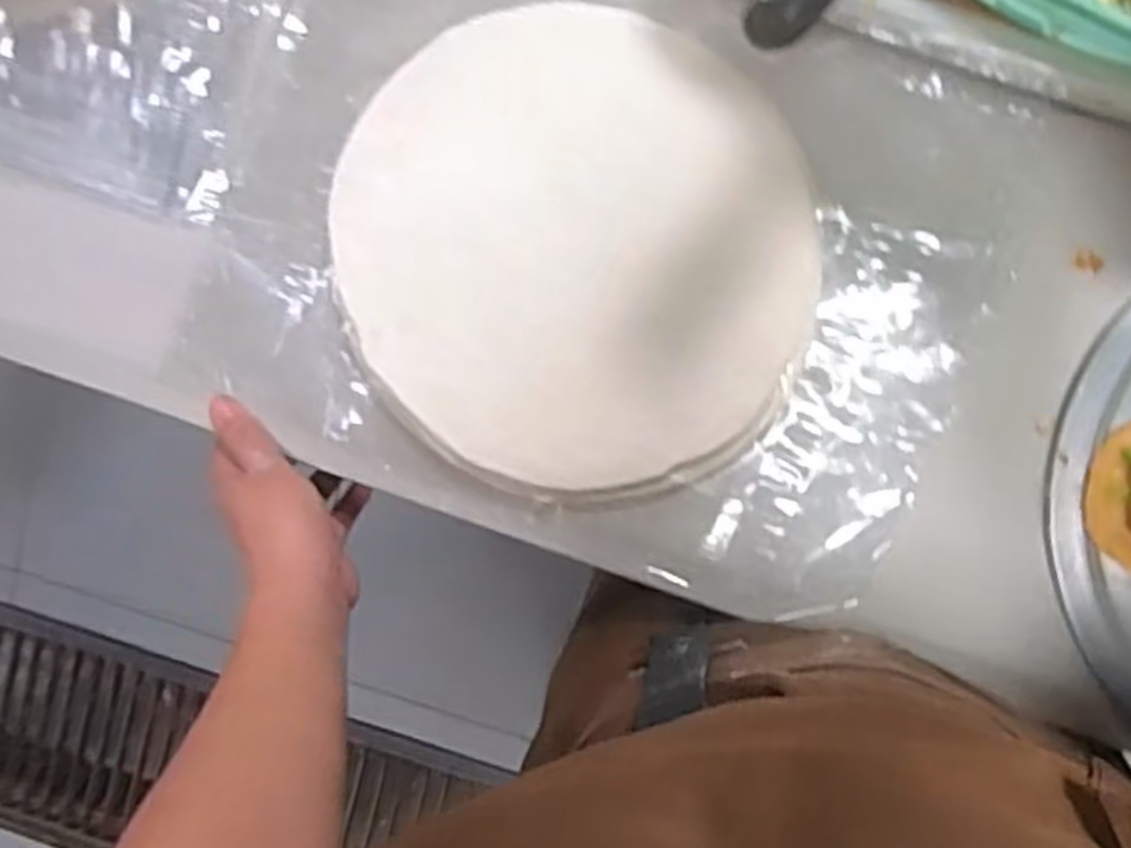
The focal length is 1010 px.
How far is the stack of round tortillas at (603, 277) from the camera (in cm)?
52.8
